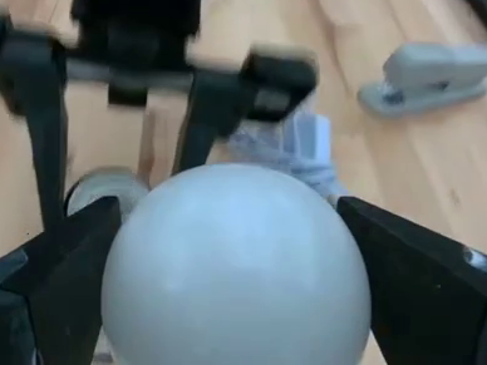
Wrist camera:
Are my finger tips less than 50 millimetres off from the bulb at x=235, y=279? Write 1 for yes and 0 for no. 1
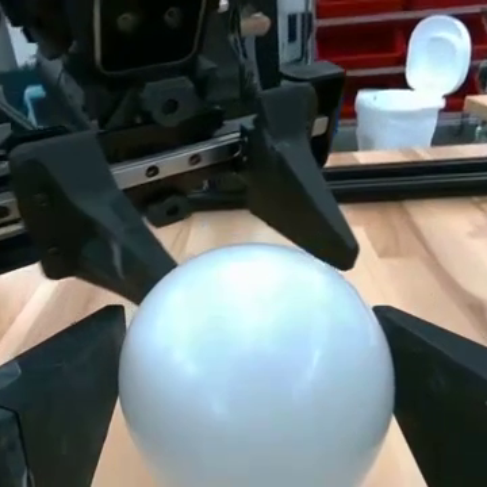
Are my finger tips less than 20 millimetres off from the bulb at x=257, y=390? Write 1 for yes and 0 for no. 0
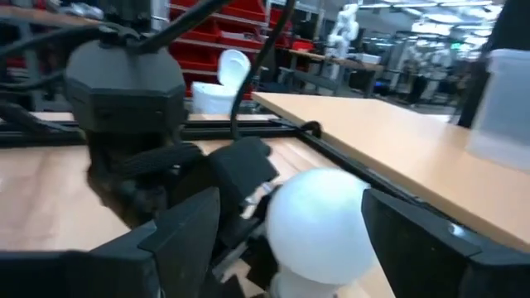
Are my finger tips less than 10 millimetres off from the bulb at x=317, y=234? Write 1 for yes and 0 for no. 0
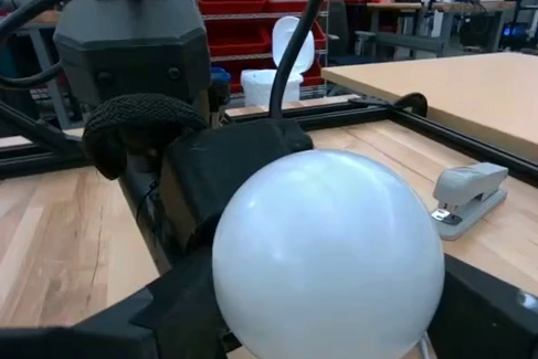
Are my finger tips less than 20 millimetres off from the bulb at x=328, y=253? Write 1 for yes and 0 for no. 0
